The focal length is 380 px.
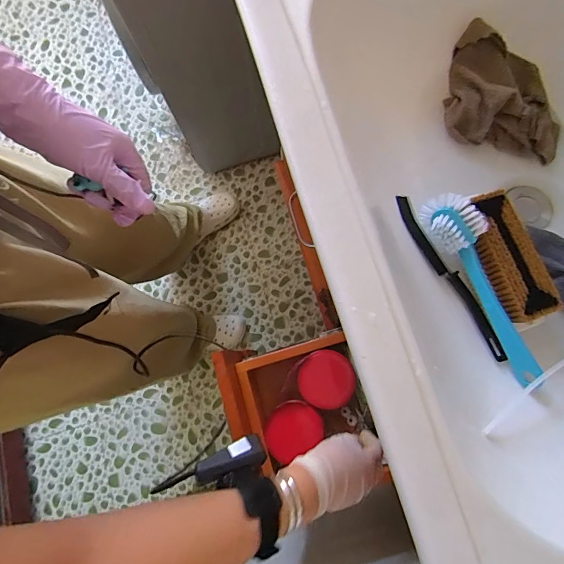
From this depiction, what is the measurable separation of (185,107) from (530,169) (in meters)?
1.019

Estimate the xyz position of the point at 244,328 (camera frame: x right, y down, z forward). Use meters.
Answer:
(-0.115, 0.145, 1.188)

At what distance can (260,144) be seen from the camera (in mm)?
1237

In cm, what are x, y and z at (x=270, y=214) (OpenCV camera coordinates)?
(-3.8, -22.7, 127.7)

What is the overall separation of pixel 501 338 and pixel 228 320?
85.5cm

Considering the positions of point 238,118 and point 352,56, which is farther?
point 238,118

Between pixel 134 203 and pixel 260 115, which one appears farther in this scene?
pixel 260 115

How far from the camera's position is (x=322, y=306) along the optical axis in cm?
83.4

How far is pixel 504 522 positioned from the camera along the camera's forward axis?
0.298m

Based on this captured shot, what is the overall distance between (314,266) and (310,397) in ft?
1.177

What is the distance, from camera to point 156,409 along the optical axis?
1.159 m

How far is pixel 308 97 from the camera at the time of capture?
368mm

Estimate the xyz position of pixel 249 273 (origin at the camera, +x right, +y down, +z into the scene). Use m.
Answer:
(-0.105, -0.028, 1.233)

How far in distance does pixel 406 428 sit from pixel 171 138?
4.317 ft

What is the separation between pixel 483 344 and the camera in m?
0.410

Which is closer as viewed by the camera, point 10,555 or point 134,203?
point 10,555

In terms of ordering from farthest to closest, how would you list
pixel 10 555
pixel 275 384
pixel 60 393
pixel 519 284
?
1. pixel 275 384
2. pixel 60 393
3. pixel 519 284
4. pixel 10 555

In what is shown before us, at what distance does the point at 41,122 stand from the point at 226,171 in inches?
40.93

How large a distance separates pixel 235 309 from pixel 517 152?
0.893 m

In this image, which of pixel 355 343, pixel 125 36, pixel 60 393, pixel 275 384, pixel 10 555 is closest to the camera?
pixel 10 555

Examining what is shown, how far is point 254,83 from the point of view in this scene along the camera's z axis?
3.477 ft

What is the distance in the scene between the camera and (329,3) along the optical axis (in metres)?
0.470

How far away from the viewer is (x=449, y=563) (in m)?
0.288
